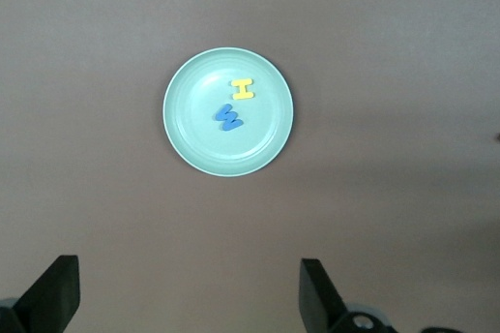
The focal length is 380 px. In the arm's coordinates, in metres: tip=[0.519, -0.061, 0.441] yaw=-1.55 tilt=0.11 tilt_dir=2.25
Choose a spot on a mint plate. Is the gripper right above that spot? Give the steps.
Mint plate: at (191, 142)
Where the gripper would land: (230, 132)
Offset right in the picture ~ -0.062 m
Offset up in the picture ~ -0.016 m
Picture right, in the arm's axes = (cos(yaw), sin(yaw)) = (cos(-1.55), sin(-1.55)) = (0.021, -1.000)
Picture up, in the arm's axes = (-sin(yaw), cos(yaw)) = (1.000, 0.021)
Move = offset right * picture right + offset up * picture up = -0.062 * (0.021, -1.000) + (-0.016) * (1.000, 0.021) = (-0.017, 0.062) m
New position = tip + move = (0.519, -0.061) + (-0.017, 0.062) = (0.502, 0.001) m
Length of the move = sqrt((-0.017)**2 + 0.062**2) = 0.064 m
Lined up (within 0.02 m)? 0.064 >= 0.02, so no
